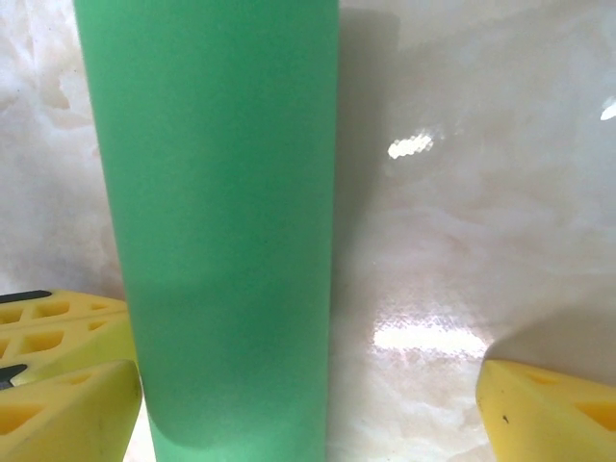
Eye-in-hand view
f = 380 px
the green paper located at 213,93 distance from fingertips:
6.9 cm.
